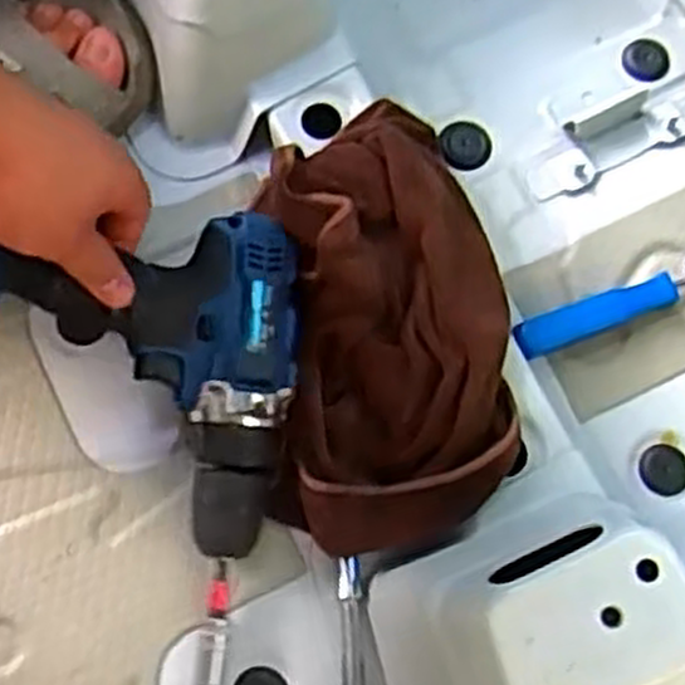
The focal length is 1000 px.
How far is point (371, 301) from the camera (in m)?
0.527
